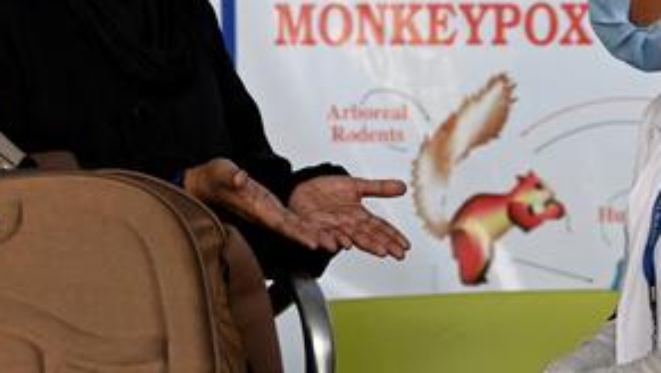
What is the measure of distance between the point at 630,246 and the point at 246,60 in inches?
67.2

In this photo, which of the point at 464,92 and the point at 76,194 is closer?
the point at 76,194

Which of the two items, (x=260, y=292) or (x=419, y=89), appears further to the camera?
(x=419, y=89)

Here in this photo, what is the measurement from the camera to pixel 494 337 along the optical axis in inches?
138

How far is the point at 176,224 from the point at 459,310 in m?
1.08

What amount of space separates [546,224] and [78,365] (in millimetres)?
2139

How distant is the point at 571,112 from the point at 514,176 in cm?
16

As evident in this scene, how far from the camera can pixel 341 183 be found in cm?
288

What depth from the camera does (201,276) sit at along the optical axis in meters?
2.48

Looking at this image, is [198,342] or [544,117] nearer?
[198,342]

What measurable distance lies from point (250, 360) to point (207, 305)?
18cm

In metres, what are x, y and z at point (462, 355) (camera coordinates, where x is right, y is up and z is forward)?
(0.20, -0.26, 3.49)

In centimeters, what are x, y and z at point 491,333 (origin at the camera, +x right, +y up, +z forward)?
(25, -22, 350)

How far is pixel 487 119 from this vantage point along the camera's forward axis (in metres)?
4.34

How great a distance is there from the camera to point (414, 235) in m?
4.37

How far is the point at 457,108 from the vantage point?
170 inches

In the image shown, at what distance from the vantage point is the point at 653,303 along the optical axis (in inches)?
102

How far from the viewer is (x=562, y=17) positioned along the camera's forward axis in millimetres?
4307

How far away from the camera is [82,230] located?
2473 mm

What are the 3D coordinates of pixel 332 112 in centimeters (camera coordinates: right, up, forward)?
(0, 14, 430)

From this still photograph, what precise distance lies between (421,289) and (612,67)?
1.83 ft
